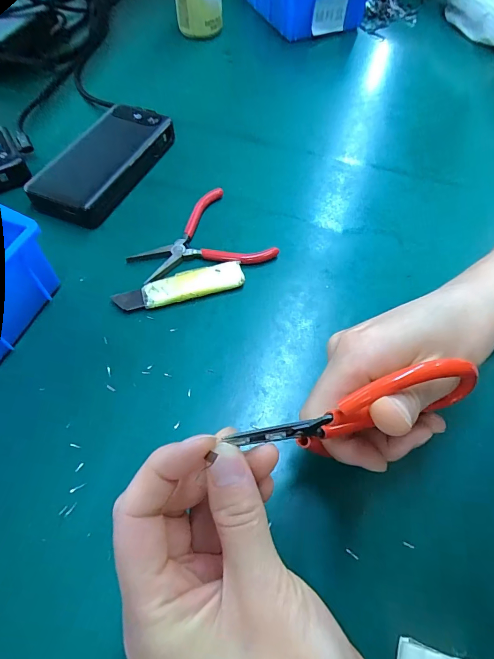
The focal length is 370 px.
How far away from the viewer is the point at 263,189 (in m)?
0.374

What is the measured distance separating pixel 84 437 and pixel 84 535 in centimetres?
5.8

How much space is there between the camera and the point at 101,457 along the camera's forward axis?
0.793 feet

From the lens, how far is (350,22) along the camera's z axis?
561 mm

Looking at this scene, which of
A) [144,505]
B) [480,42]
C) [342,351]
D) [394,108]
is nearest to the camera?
[144,505]

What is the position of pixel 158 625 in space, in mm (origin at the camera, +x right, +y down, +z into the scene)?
(-29, 98, 124)

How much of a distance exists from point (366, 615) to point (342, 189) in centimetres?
34.6

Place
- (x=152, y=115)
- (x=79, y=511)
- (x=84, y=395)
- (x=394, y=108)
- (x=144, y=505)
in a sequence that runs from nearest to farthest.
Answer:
(x=144, y=505)
(x=79, y=511)
(x=84, y=395)
(x=152, y=115)
(x=394, y=108)

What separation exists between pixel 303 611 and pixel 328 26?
2.293 feet

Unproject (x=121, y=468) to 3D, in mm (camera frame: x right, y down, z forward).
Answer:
(-81, 89, 240)

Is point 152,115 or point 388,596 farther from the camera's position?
point 152,115

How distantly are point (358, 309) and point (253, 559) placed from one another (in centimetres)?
21.4

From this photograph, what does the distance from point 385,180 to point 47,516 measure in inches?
15.99

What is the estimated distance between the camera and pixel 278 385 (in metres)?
0.268

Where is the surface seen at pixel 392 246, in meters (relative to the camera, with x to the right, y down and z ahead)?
(0.132, -0.075, 0.339)

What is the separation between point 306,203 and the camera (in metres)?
0.367

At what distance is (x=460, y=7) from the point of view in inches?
22.09

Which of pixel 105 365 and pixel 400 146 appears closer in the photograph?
pixel 105 365

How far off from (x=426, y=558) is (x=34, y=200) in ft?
1.316

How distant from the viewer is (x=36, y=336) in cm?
28.5

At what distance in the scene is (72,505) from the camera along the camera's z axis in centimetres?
22.6

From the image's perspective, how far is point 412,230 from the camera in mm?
348

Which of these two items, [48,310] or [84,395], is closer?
[84,395]
